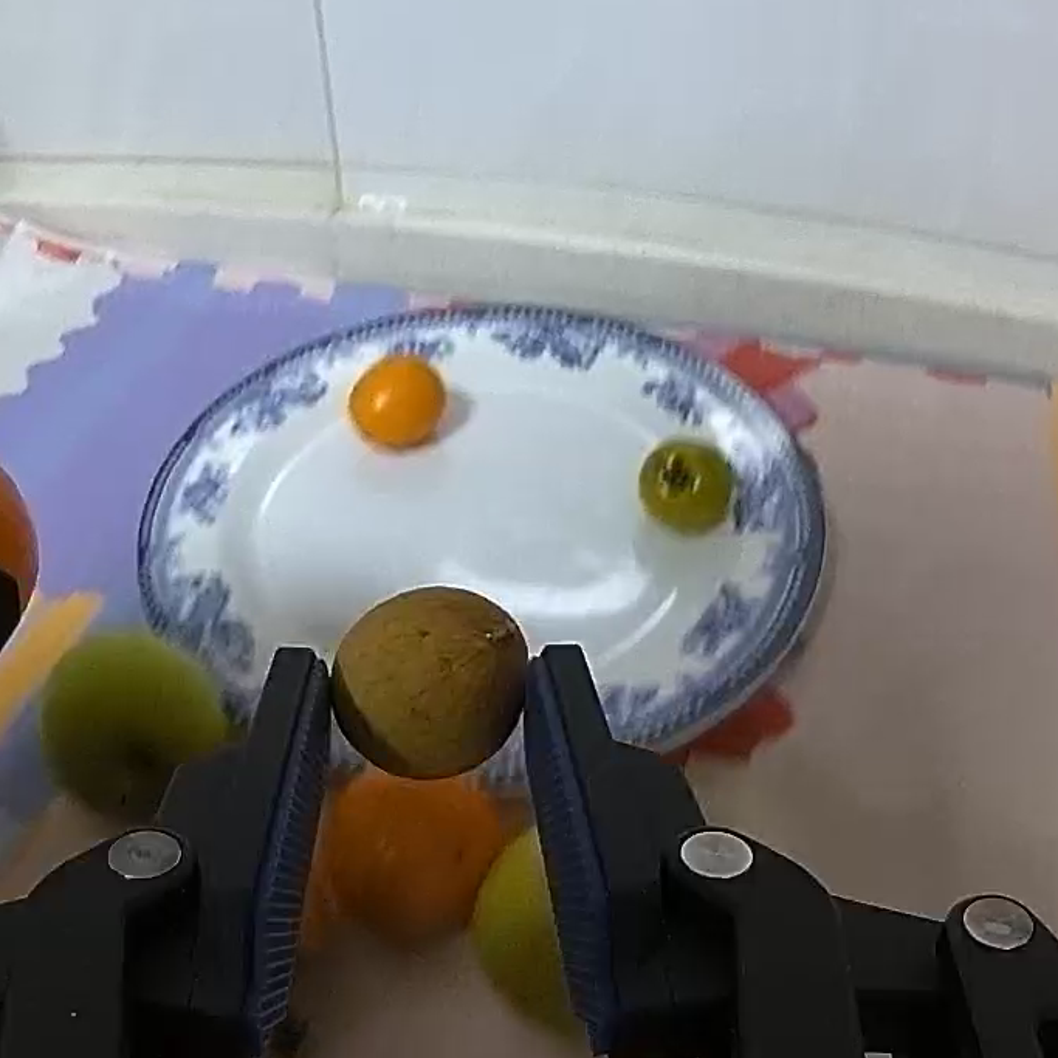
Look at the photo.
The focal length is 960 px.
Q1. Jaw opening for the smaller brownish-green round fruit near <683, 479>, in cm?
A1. roughly 3.0 centimetres

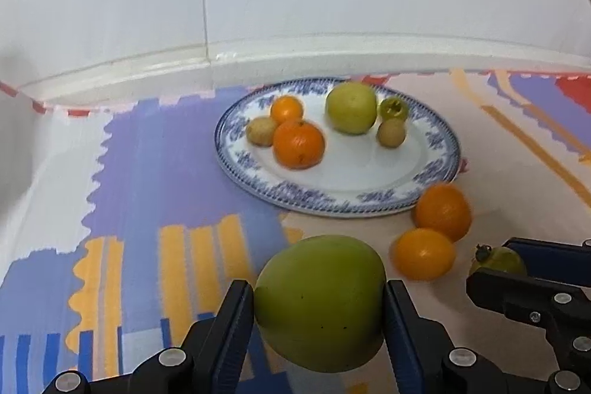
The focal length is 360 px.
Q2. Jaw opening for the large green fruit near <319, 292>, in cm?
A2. roughly 4.1 centimetres

